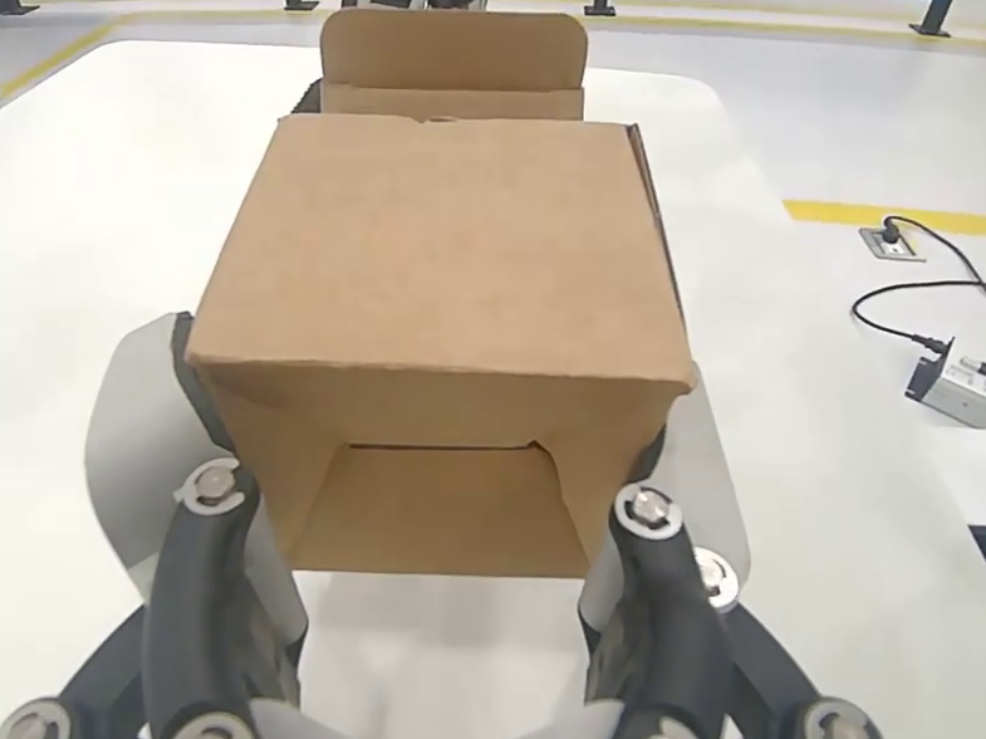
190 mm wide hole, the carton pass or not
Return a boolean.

True

